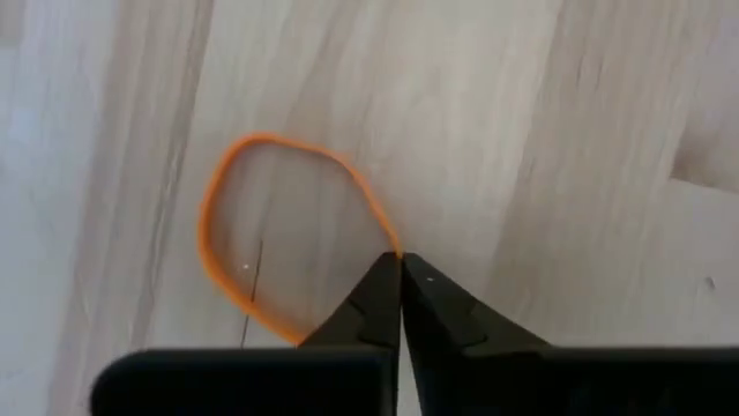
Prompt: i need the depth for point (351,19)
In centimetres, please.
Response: Roughly 9.4 centimetres from the viewpoint.

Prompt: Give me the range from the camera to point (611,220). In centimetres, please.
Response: I'd estimate 10.6 centimetres.

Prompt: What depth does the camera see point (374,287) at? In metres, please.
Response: Approximately 0.080 metres.

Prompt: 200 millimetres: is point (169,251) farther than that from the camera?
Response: no

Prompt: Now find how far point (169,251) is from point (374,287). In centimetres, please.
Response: About 5.6 centimetres apart.

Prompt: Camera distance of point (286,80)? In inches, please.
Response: Somewhere near 3.7 inches.

